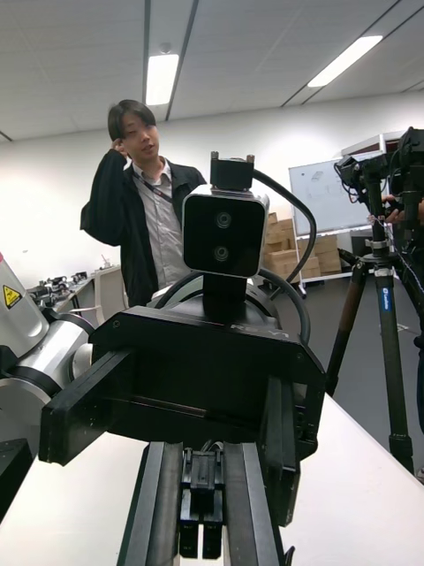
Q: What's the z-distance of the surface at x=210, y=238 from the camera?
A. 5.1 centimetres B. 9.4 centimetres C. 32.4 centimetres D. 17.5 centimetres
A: D
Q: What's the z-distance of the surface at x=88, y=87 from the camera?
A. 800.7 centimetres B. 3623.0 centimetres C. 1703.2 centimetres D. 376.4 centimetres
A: D
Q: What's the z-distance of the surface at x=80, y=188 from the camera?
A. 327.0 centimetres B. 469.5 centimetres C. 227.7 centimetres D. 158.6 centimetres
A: B
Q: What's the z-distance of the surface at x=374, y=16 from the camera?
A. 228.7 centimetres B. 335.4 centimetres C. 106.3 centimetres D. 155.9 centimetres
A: B
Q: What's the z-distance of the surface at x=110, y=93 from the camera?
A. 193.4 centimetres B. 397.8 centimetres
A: B
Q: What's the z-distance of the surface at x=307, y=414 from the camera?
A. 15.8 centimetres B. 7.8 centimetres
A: A
